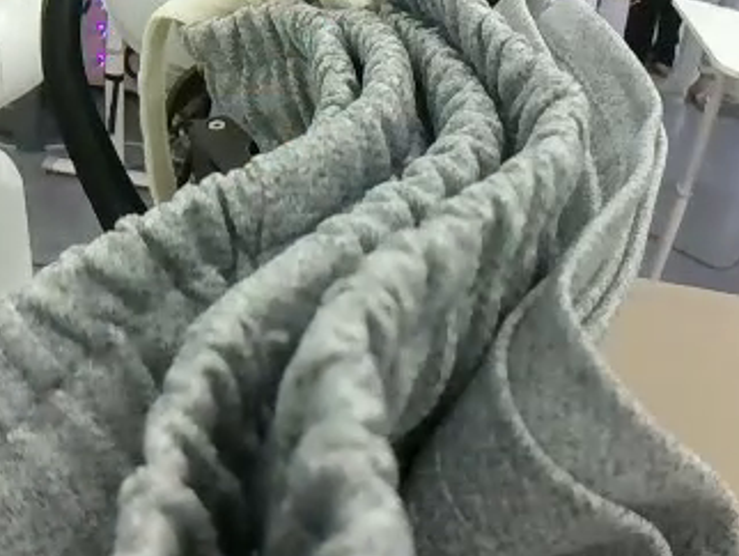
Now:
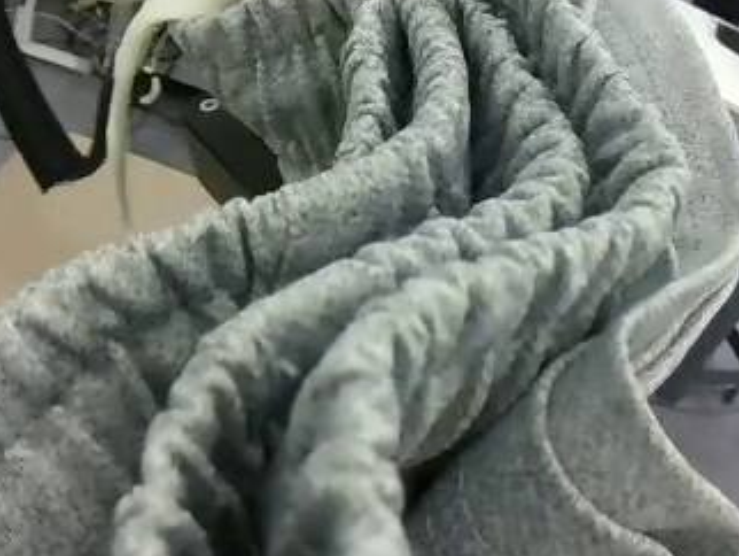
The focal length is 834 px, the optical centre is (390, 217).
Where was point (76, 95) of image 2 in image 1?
hidden
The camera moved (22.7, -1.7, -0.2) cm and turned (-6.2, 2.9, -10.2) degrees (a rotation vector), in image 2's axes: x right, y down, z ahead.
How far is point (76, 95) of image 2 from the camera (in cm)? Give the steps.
Same point in image 1: hidden, so can't triangulate
Estimated depth ≈ 244.0 cm
